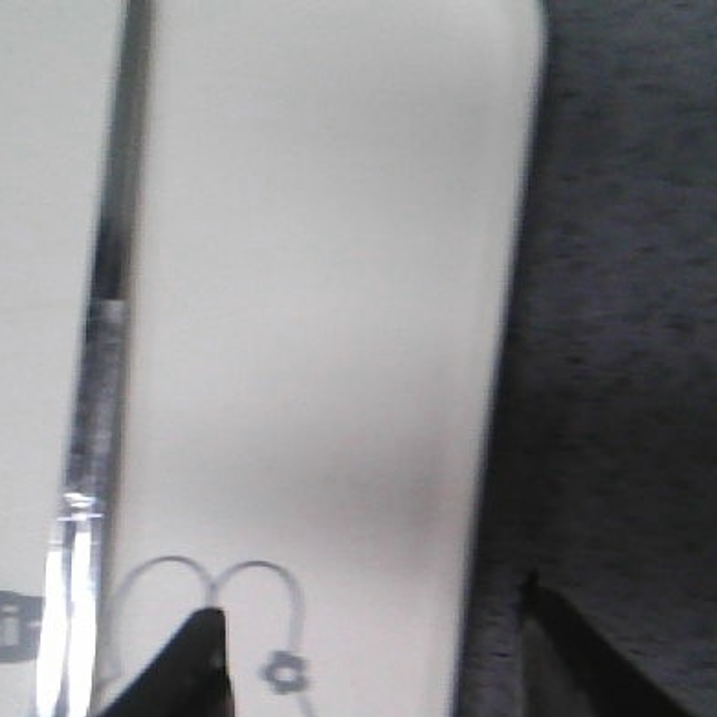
Move the end effector until it points at the white plate at [334, 165] — how far in each direction, sideways and vertical (millimetres)?

Left: 10 millimeters; up: 51 millimeters

How much reach is still needed along the approach axis to get level with the white plate at [334, 165] (millimetres)?

135 millimeters

